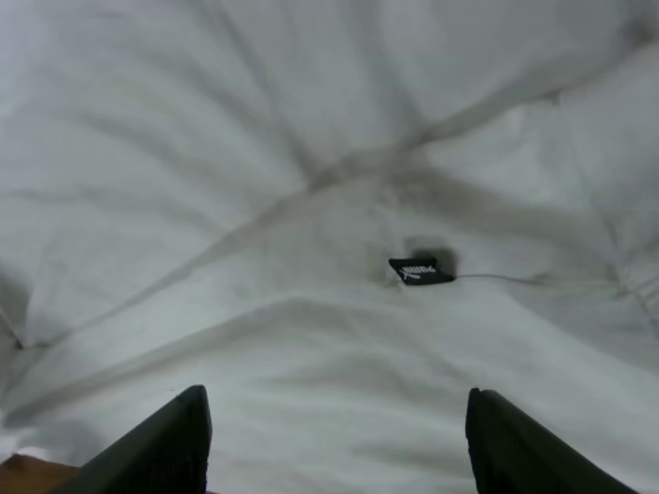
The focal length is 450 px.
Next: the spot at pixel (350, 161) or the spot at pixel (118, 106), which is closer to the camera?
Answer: the spot at pixel (350, 161)
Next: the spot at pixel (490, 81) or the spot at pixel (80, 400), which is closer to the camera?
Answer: the spot at pixel (490, 81)
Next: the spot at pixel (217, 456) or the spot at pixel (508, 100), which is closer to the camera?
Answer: the spot at pixel (508, 100)
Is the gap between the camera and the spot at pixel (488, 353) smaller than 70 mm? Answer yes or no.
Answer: no
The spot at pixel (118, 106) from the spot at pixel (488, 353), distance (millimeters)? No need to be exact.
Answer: 193 mm
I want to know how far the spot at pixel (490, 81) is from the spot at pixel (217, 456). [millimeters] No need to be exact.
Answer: 233 mm
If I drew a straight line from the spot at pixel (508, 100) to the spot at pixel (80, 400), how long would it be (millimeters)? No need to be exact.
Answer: 331 mm
